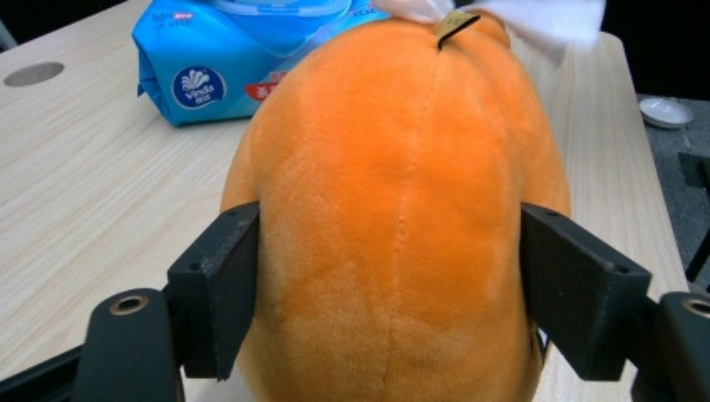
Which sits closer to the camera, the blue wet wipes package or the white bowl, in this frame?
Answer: The blue wet wipes package.
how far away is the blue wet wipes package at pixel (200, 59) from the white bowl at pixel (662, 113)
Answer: 163.2 cm.
